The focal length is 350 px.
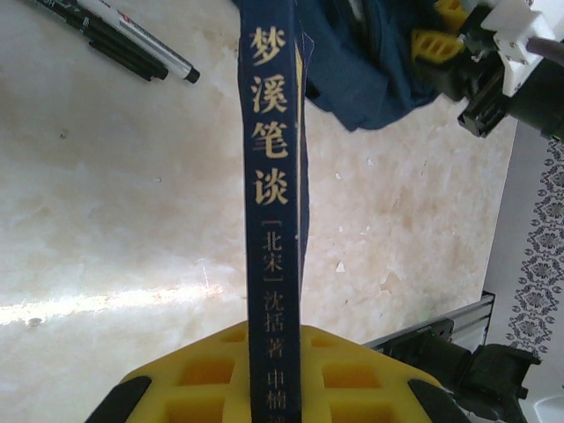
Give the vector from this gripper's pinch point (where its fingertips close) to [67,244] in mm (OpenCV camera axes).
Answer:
(-120, -17, 103)

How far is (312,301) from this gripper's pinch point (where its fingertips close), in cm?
25.9

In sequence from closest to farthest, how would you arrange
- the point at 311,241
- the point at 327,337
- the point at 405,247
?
the point at 327,337 < the point at 311,241 < the point at 405,247

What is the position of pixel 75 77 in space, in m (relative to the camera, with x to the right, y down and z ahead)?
(-0.108, -0.074, 0.185)

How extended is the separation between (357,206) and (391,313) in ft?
0.576

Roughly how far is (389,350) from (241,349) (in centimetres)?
43.9

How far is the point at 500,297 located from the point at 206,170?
2.392 feet

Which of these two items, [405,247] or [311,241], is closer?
[311,241]

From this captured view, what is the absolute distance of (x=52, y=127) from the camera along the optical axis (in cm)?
18.3

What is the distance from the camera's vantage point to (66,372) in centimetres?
20.8

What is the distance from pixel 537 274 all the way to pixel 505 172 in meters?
0.215

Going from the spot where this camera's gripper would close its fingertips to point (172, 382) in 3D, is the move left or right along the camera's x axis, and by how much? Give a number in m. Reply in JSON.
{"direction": "left", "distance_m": 0.020}

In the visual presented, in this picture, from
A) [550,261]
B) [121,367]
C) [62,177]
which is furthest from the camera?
[550,261]

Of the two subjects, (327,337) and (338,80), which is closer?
(327,337)

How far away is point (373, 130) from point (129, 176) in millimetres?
251

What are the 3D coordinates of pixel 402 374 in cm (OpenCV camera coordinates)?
(2.4, 3.0, 6.6)

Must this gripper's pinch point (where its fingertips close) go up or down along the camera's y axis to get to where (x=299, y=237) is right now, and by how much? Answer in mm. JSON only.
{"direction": "up", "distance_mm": 31}

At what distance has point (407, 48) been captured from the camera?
27.3 cm

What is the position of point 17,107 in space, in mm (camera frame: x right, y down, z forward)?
(-130, -53, 172)

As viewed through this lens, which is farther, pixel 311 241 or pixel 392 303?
pixel 392 303

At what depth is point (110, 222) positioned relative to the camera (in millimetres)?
210

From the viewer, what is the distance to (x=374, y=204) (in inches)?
15.19

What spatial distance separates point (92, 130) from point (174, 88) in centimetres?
5.7

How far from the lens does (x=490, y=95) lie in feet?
0.772

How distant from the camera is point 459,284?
58.8 centimetres

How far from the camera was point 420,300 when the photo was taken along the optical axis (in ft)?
1.644

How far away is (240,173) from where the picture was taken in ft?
0.867
